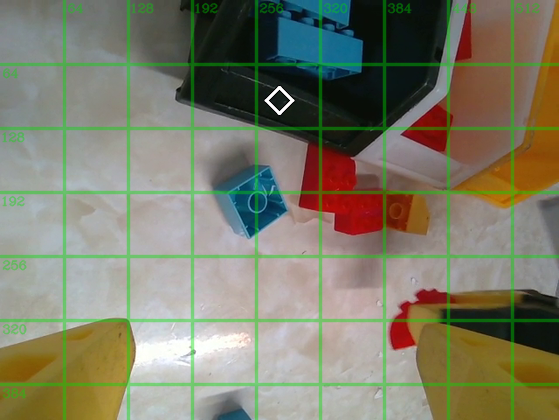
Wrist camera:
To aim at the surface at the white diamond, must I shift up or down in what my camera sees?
up
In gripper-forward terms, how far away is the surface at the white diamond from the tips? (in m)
0.115m
